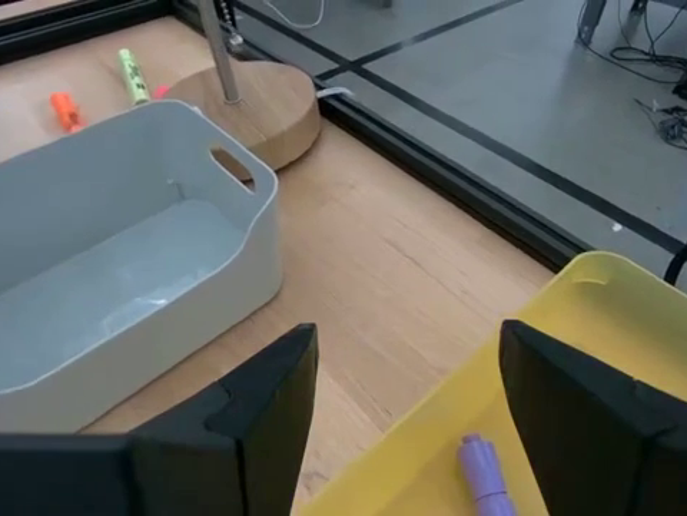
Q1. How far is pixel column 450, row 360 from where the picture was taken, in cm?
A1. 26.1

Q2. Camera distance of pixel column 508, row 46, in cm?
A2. 233.6

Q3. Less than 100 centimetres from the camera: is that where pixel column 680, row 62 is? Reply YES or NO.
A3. NO

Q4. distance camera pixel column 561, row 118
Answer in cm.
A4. 189.4

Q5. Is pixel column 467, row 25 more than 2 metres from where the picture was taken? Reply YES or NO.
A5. YES

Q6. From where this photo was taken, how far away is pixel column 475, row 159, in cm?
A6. 173.3

